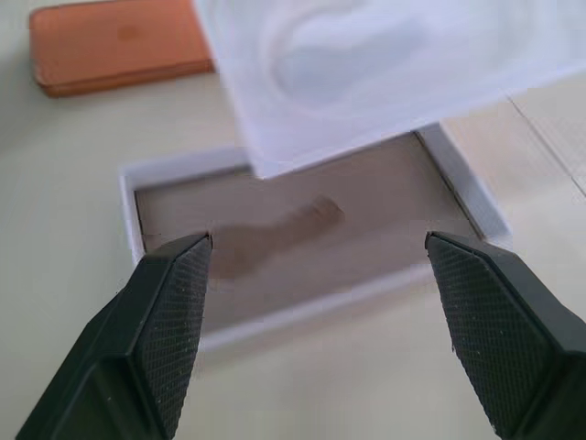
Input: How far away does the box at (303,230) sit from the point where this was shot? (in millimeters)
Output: 189 mm
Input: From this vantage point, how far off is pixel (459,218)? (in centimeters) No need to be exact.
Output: 20 cm
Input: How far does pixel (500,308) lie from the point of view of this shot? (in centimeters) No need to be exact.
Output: 7 cm
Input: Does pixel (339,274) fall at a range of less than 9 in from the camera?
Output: yes
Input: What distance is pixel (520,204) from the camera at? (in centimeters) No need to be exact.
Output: 21 cm
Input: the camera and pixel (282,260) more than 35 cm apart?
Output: no
